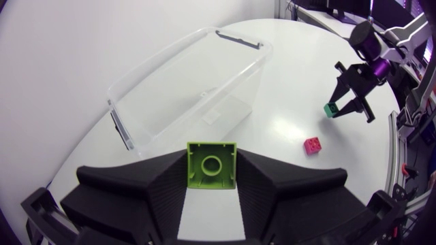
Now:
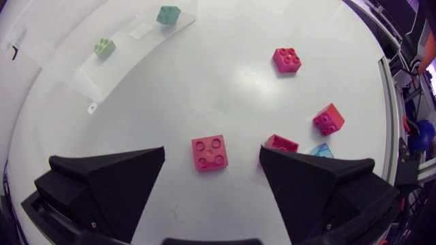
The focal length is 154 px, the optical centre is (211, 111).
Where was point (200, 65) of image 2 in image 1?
[259, 153]
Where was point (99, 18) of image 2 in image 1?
[163, 87]
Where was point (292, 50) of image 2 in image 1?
[316, 138]
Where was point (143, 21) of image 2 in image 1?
[210, 105]
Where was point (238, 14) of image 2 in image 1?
[281, 104]
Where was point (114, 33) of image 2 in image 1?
[185, 112]
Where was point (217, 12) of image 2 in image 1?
[266, 102]
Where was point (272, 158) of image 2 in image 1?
on the gripper
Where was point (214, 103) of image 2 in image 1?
hidden
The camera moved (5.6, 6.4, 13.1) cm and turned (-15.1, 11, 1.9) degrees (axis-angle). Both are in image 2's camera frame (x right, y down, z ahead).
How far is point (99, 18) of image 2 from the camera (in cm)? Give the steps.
In image 1: (163, 87)
Lens distortion: too large to triangulate
Depth ≈ 28.8 cm
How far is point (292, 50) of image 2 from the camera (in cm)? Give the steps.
In image 1: (316, 138)
Lens distortion: too large to triangulate
Depth ≈ 19.5 cm
